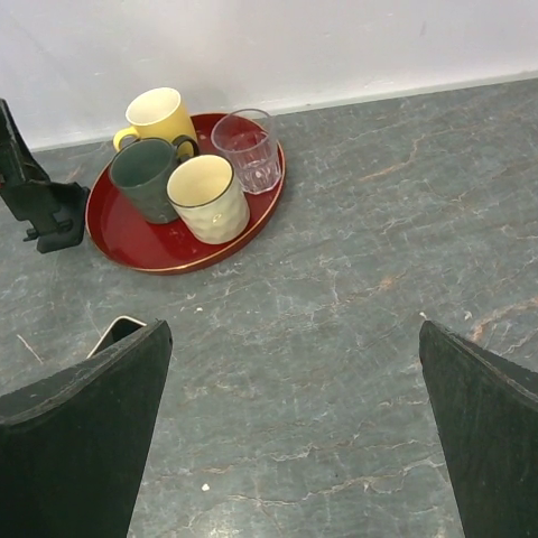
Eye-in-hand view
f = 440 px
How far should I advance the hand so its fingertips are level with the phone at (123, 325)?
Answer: 218 millimetres or so.
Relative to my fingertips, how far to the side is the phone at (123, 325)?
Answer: Should be 213 millimetres left.
